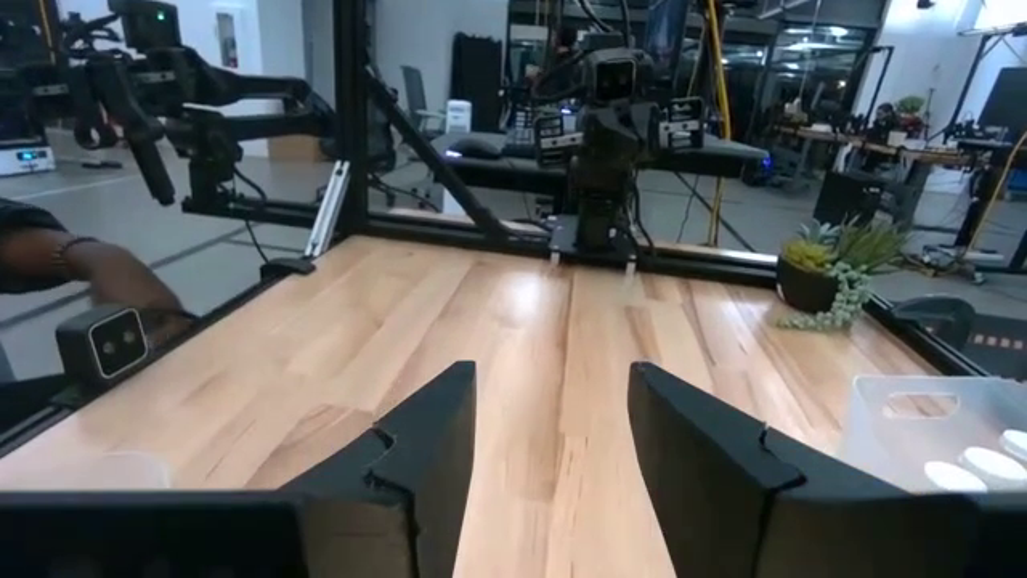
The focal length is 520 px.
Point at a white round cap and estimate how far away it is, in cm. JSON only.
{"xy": [947, 474], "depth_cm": 27.9}
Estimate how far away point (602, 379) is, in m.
0.46
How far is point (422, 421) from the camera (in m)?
0.08
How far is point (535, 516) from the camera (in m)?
0.31
